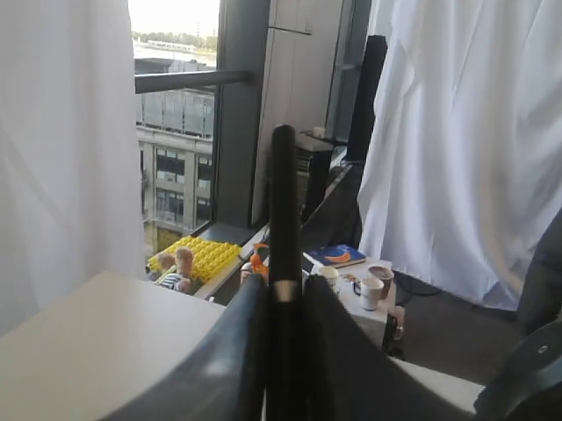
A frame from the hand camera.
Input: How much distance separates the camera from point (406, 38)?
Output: It's about 172.5 cm away.
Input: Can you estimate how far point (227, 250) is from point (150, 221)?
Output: Estimated: 89.2 cm.
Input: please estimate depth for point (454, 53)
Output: Looks like 170.7 cm.
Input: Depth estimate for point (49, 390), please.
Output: Depth: 39.8 cm.
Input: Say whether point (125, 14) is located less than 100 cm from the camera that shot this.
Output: Yes.
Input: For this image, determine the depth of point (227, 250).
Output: 190.3 cm or so.
